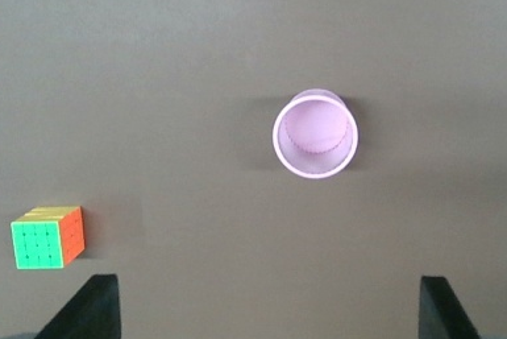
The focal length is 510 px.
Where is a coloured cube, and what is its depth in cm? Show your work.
Pixel: (48, 235)
Edge pixels: (45, 207), (49, 267)
Size in the image = sqrt((49 - 45)**2 + (267 - 207)**2) = 60 px
Real size ~ 7.7 cm
Distance from the camera = focal length * real size / size in the image = 510 * 7.7 / 60 = 65.5 cm
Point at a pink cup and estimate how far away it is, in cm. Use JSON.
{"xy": [316, 136], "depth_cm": 63.6}
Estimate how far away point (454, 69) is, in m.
0.623
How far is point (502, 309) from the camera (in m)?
0.665
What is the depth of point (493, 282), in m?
0.661
